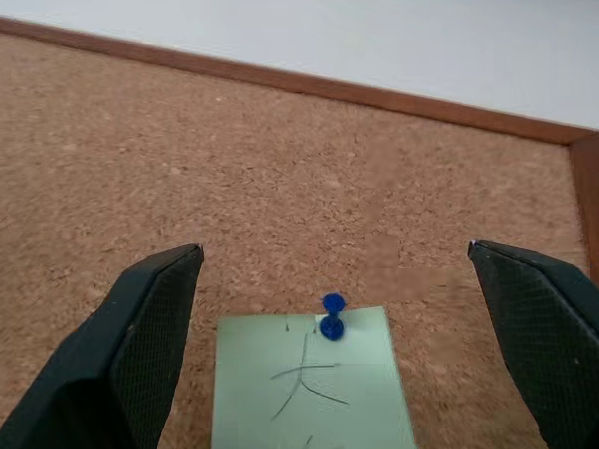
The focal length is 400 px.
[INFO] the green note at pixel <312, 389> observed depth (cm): 10.3
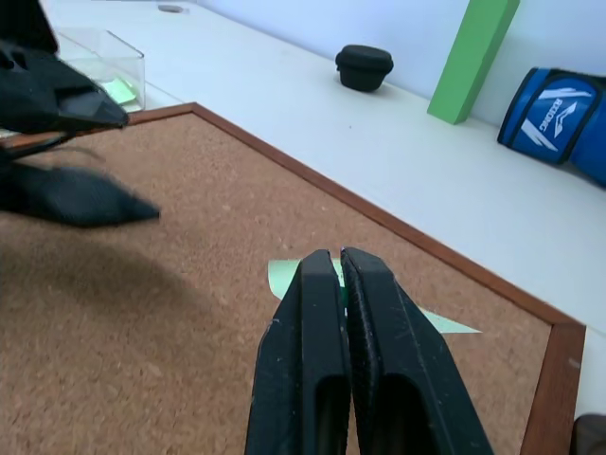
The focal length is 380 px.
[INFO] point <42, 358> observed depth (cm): 15.1
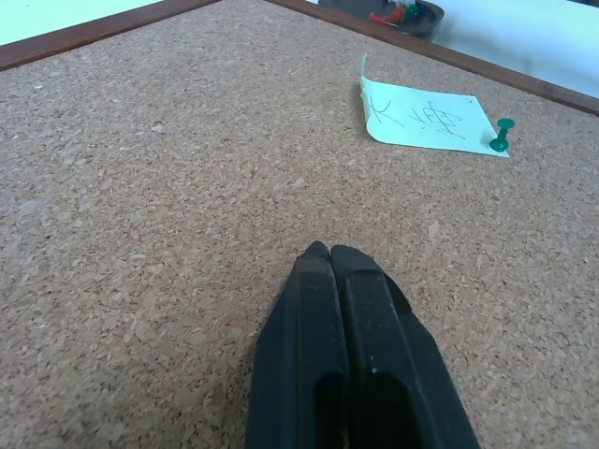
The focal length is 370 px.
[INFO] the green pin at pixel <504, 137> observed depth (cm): 15.9
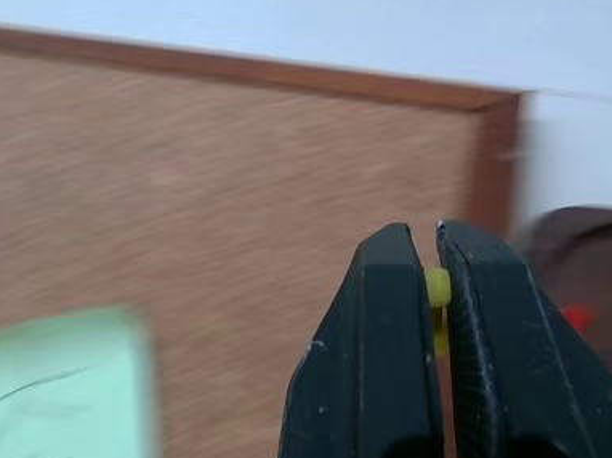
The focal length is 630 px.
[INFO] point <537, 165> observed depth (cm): 20.2
